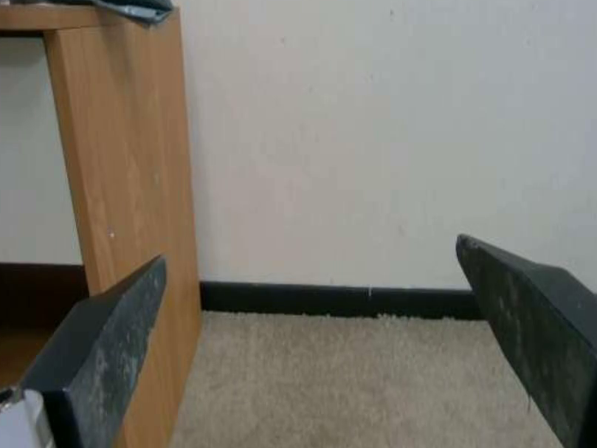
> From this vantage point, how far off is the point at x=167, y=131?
approximately 0.508 m
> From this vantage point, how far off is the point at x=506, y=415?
approximately 0.620 m
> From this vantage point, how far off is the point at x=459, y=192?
approximately 0.713 m
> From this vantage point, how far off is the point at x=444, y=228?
approximately 0.738 m
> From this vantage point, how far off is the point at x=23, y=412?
approximately 0.064 m
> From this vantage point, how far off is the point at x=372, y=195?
approximately 0.710 m
